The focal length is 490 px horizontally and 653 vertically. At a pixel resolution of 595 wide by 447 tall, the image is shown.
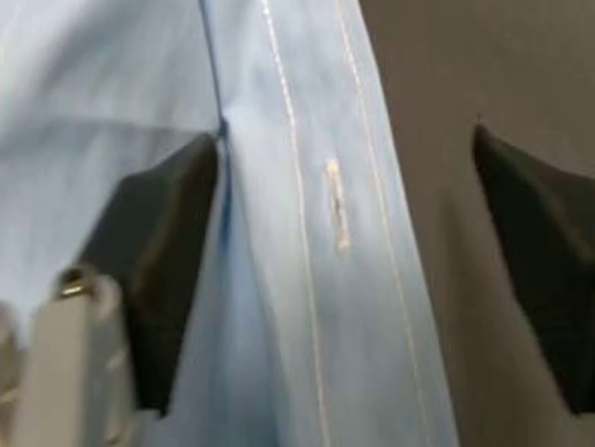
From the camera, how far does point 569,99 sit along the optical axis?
0.20 metres

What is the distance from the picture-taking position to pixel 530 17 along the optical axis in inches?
8.25

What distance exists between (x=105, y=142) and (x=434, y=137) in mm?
112

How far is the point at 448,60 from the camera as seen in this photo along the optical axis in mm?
191

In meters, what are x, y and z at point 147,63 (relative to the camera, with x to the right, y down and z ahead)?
(-0.047, -0.038, 0.153)

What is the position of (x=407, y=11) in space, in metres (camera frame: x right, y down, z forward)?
(0.044, -0.064, 0.192)

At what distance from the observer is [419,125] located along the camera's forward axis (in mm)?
177

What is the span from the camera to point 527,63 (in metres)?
0.20

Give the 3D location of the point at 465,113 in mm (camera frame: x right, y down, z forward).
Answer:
(64, -32, 186)

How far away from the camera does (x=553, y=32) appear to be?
21.1 centimetres

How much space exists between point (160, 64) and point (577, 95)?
0.558 feet

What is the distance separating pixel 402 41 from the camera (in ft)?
0.61

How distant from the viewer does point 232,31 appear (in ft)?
0.50

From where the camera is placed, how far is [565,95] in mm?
203
